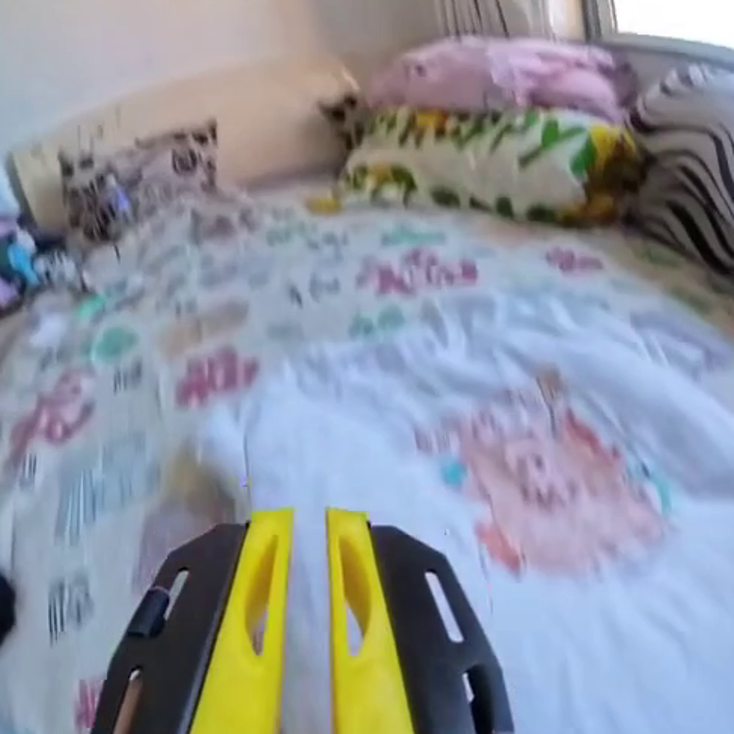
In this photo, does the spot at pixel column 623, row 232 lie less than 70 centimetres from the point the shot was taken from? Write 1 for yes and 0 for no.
0
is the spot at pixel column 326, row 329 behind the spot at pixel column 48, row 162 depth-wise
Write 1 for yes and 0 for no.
0
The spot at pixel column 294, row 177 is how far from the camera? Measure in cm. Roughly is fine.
The camera is 248 centimetres from the spot at pixel column 294, row 177.
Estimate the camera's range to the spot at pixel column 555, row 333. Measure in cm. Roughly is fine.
80 centimetres.
